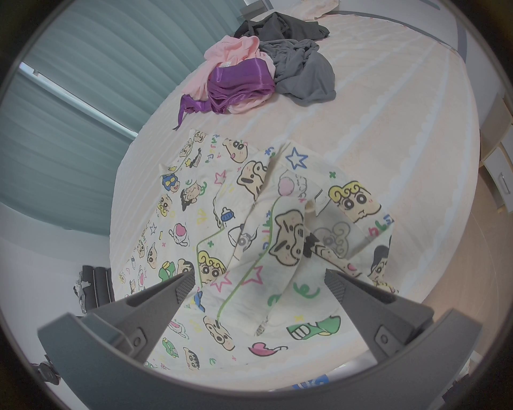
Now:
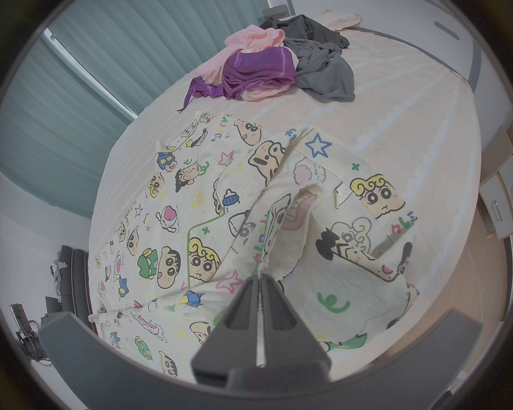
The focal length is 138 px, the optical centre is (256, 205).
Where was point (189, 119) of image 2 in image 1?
[184, 137]
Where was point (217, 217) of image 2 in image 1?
[219, 232]
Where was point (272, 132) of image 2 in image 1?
[257, 147]
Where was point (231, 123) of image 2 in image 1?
[220, 143]
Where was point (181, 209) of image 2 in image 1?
[189, 225]
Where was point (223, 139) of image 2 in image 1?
[216, 159]
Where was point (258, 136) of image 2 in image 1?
[245, 154]
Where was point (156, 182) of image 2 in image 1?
[165, 203]
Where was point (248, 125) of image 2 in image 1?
[235, 143]
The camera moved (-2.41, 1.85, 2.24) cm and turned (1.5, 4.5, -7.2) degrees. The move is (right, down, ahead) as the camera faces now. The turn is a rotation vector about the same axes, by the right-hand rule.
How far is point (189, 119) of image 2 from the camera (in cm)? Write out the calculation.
In image 1: (184, 137)
Lens distortion: too large to triangulate
Depth by eye ≈ 29.2 cm
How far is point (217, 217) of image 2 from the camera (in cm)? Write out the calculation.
In image 1: (219, 232)
Lens distortion: small
Corrected for the turn = (219, 232) rotated by (-1.5, -4.5, 7.2) degrees = (203, 231)
Parallax in x = 203 - 217 = -14 px
Pixels from centre = 203 - 256 = -53 px
Depth = (focal length * move right - pixels from centre * move ahead) / parallax = (138 * (-2.41) - (-53) * 2.24) / (-14) = (-332.58 - (-118.72)) / (-14) = -213.86 / (-14) = 15.3 cm
